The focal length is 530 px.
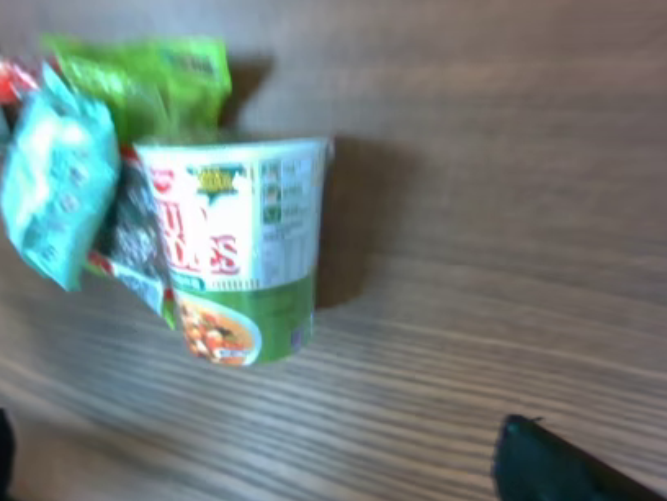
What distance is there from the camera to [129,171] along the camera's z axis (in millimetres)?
312

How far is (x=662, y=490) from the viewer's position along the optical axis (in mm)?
261

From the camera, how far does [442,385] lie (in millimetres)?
289

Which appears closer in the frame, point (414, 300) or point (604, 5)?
point (604, 5)

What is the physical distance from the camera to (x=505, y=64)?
0.836ft

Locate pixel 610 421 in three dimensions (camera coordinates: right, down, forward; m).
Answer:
(0.125, 0.078, 0.263)

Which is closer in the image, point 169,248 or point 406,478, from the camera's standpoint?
point 169,248

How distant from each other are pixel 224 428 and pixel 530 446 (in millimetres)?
291

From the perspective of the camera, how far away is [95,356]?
38.3 cm

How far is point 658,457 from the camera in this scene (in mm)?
259

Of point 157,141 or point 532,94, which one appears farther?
point 157,141

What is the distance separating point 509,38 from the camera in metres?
0.253

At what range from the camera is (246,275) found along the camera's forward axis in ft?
0.782

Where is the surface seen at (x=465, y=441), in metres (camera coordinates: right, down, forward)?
(0.067, 0.099, 0.289)

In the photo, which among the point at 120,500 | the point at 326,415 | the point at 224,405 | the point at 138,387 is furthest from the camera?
the point at 120,500

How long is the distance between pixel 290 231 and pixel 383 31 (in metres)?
0.115

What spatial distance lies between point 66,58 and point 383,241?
0.757ft

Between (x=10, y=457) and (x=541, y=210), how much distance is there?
0.236 metres

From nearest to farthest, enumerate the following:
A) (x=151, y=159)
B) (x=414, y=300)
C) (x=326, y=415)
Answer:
(x=151, y=159)
(x=414, y=300)
(x=326, y=415)

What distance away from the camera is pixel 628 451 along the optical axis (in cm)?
26.3

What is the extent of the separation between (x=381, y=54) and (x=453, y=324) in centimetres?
14.2

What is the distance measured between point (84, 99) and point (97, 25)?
0.226 ft

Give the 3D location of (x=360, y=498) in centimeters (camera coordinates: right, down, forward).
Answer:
(1.5, 14.5, 31.7)
